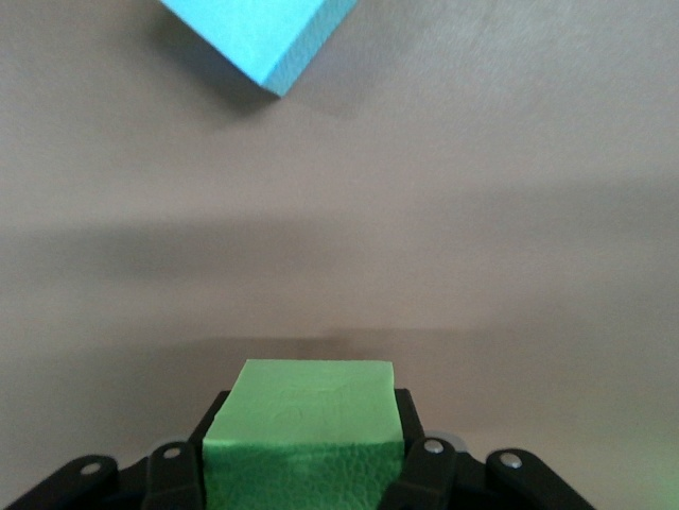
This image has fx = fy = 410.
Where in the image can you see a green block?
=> (310, 413)
